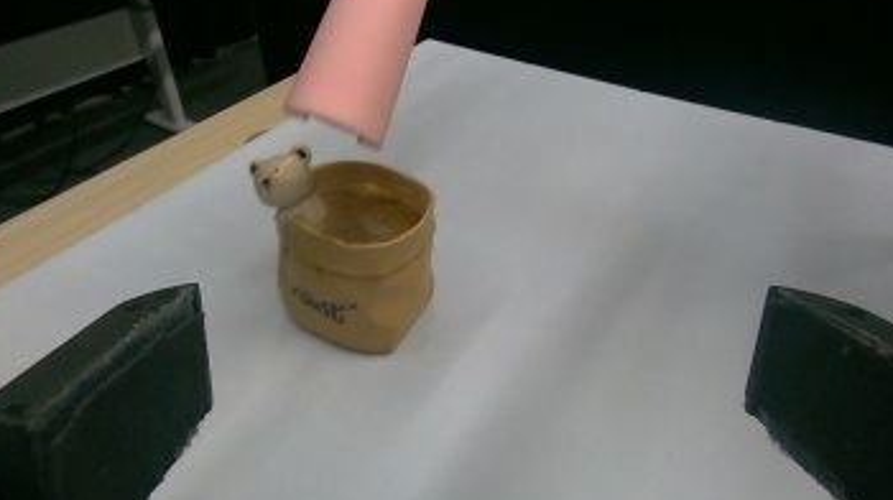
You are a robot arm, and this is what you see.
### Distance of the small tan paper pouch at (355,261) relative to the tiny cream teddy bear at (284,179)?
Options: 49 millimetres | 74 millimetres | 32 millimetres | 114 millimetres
49 millimetres

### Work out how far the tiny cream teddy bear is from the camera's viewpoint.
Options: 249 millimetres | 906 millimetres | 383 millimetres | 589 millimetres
249 millimetres

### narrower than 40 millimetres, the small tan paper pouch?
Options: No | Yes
No

